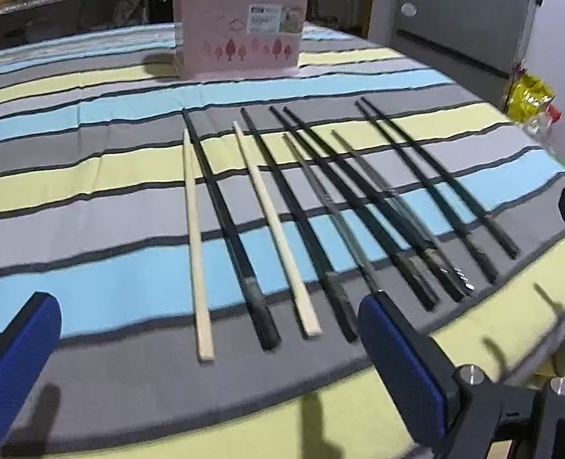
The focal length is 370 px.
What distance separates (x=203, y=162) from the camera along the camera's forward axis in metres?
0.257

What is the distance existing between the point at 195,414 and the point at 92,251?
0.108 metres

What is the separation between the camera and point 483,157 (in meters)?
0.325

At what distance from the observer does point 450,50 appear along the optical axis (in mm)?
1117

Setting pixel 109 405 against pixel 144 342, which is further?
pixel 144 342

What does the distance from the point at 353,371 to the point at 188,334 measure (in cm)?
7.7

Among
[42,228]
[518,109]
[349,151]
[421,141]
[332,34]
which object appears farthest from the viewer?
[518,109]

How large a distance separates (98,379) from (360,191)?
20.2 cm

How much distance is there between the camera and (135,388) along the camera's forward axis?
0.135 metres

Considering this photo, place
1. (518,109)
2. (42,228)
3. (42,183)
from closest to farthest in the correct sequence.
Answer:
(42,228) < (42,183) < (518,109)

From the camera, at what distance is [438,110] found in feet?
1.264

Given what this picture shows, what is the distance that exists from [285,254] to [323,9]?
4.085 m

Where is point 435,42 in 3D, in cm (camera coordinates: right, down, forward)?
(59.3, -64.6, 113.7)

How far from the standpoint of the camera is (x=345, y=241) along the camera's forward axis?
220 millimetres

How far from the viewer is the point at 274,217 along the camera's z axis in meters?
0.223

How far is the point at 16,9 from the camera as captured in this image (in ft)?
2.664

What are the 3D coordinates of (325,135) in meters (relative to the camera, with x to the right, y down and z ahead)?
(0.039, -0.080, 0.310)

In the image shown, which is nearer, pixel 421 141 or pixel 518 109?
pixel 421 141

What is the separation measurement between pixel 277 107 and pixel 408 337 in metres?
0.290

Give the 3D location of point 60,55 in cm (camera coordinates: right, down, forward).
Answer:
(-31.3, -25.1, 41.6)

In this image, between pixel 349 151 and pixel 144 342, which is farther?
pixel 349 151

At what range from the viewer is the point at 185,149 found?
0.268 metres

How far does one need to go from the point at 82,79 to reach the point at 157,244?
0.944ft
